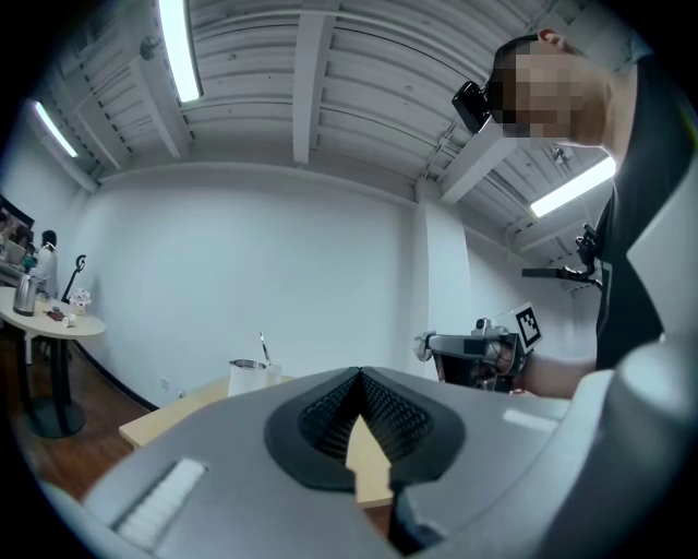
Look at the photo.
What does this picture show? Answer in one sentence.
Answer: A wide, fisheye view past a gripper's jaws shows a white-walled room with a person in a dark top on the right, a table ahead and a small round table on the left.
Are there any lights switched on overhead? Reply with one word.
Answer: Yes
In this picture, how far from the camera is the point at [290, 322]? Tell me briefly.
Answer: 1.10 m from the camera.
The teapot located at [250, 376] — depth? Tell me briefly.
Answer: Around 0.44 m.
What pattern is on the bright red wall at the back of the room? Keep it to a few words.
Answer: The wall is plain white, not red.
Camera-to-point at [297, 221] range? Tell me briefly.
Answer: Roughly 1.27 m.
